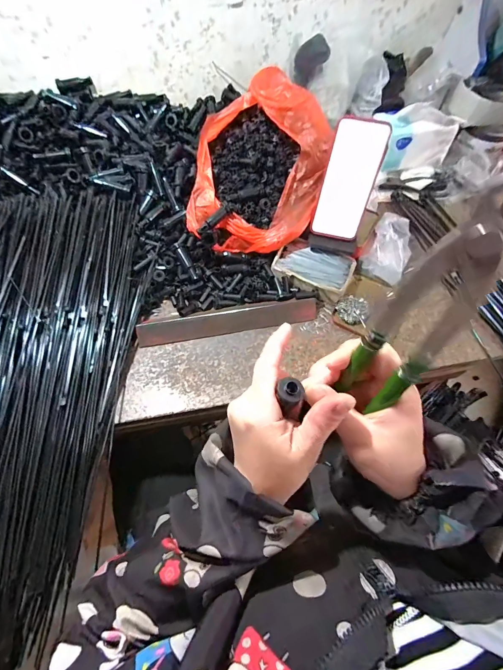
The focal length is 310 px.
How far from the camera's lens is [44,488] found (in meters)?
0.350

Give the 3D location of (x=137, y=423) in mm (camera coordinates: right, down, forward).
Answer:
(-163, 126, 425)

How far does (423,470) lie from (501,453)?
131.6 cm

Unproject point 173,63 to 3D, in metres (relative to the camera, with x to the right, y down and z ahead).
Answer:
(-0.158, -0.541, 0.622)

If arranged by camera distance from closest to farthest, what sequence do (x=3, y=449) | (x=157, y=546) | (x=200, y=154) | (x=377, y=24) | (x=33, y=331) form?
1. (x=157, y=546)
2. (x=3, y=449)
3. (x=33, y=331)
4. (x=200, y=154)
5. (x=377, y=24)

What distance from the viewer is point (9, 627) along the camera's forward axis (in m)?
0.299

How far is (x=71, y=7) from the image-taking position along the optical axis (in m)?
0.529

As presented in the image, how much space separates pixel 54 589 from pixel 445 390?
1264mm

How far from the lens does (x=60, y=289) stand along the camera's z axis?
1.438ft

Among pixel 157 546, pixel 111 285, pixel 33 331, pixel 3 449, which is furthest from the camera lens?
pixel 111 285

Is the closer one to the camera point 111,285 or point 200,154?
point 111,285

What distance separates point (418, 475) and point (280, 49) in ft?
2.649

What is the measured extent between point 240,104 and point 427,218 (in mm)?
449

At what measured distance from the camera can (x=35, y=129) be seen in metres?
0.574

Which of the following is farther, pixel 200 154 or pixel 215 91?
pixel 215 91

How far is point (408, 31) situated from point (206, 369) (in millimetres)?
829

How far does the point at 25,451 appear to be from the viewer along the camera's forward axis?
0.356 meters

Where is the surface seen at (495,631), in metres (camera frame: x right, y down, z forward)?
(0.137, 0.168, 0.178)

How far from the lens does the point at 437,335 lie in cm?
52.9

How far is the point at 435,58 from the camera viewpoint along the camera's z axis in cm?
65.2

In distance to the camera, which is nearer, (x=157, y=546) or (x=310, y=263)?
(x=157, y=546)

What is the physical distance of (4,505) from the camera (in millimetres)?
327

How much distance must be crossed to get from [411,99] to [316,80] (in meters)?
0.225
